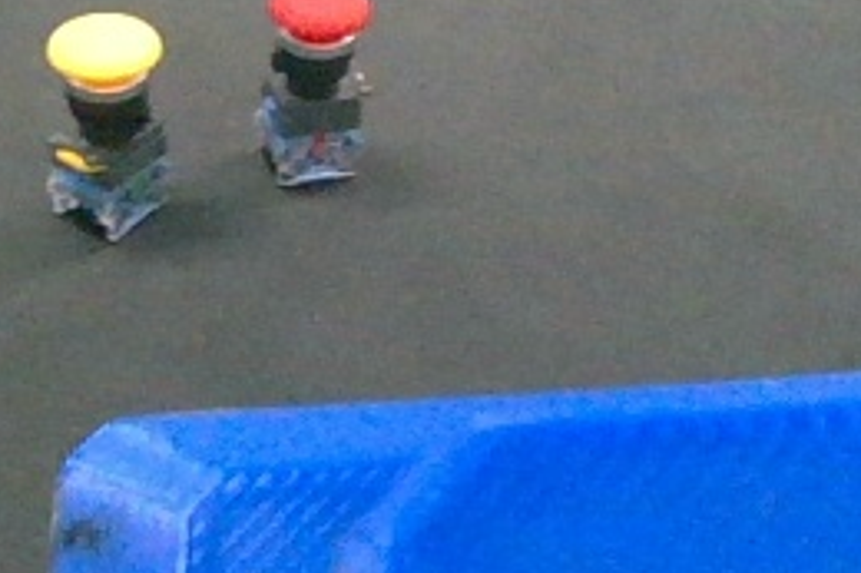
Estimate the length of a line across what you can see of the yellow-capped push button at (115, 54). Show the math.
Physical span ≈ 3.9 cm
Edges: (48, 54), (160, 54)
Span in pixels = 160 − 48 = 112 px
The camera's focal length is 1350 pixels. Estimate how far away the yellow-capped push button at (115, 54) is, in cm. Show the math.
Distance from the camera = focal length × physical span ÷ span in pixels = 1350 × 3.9 ÷ 112 = 47.0 cm
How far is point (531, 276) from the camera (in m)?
0.513
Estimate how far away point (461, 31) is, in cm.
66.3
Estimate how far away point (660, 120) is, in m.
0.612
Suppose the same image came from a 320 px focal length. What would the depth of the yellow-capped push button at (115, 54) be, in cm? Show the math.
Distance from the camera = focal length × physical span ÷ span in pixels = 320 × 3.9 ÷ 112 = 11.1 cm
